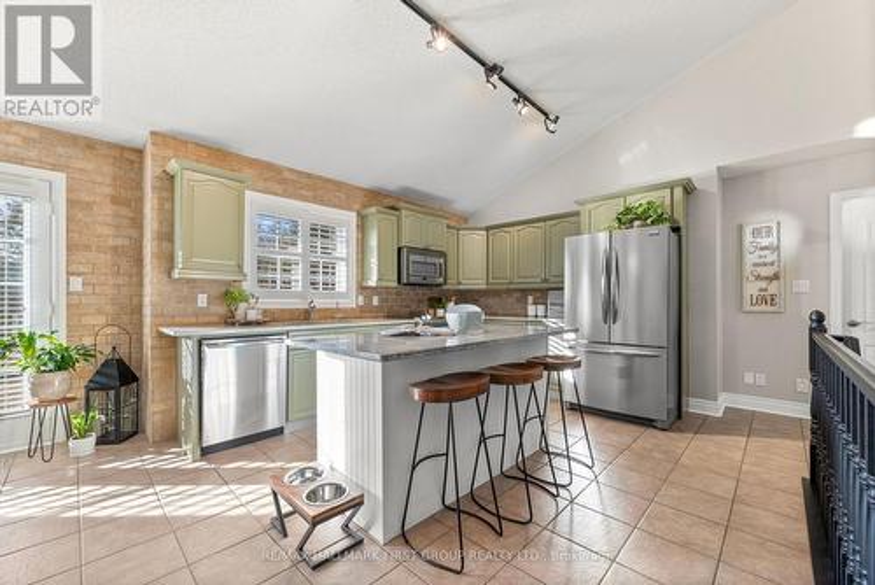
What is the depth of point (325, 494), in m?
1.90
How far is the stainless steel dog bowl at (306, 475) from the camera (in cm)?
200.7
